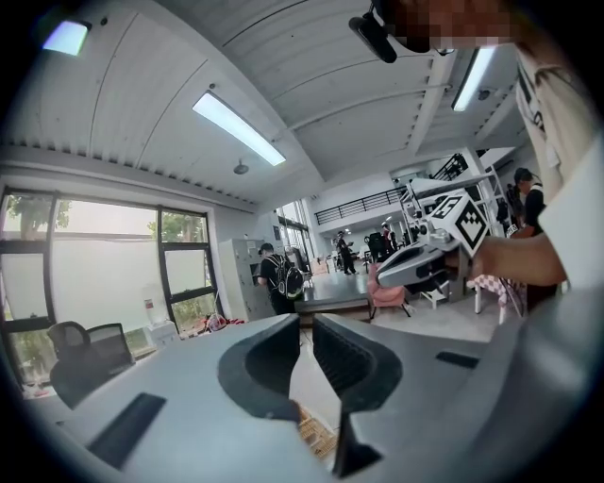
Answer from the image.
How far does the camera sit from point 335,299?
It's 2.87 m away.
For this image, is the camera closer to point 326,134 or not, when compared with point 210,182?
yes
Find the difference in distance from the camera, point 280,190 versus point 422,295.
Approximately 1.02 m.
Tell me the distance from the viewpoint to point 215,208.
Roughly 2.57 m.
